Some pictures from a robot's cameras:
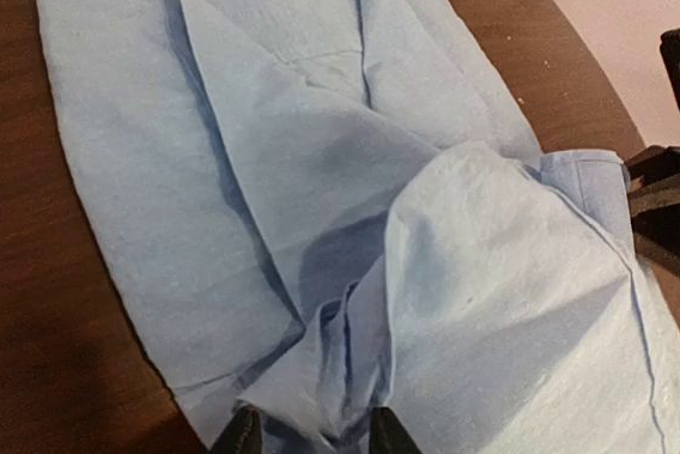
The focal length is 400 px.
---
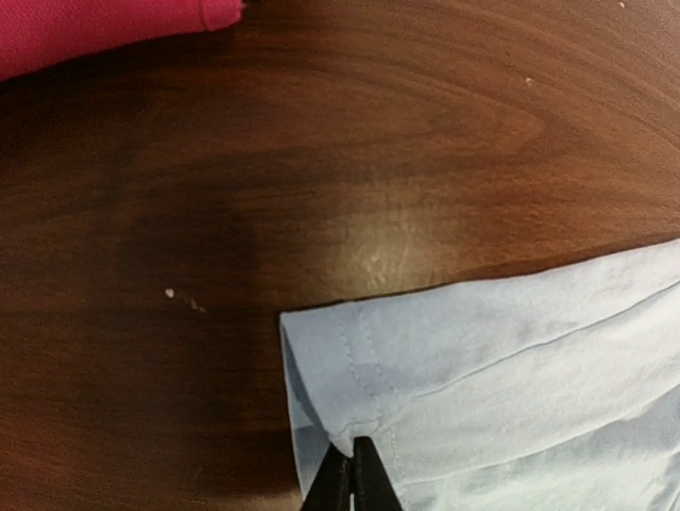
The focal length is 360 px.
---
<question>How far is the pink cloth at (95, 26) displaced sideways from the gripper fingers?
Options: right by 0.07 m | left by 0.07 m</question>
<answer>left by 0.07 m</answer>
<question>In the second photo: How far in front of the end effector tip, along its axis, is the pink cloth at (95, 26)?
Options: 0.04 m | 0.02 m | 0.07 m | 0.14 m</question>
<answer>0.02 m</answer>
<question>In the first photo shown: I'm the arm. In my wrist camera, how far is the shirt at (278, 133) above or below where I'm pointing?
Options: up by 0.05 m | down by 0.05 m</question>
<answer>up by 0.05 m</answer>
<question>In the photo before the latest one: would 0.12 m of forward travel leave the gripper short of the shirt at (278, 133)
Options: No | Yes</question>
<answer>No</answer>
